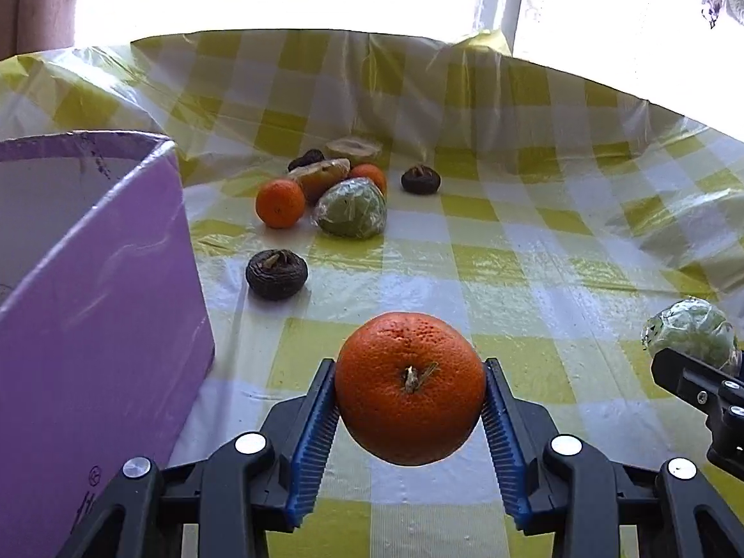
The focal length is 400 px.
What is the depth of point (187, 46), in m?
0.38
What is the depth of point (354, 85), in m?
0.45
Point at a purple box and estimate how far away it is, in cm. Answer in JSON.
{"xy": [85, 326], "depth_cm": 8.0}
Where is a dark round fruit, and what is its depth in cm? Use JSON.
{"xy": [277, 274], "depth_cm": 23.8}
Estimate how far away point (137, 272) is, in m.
0.11
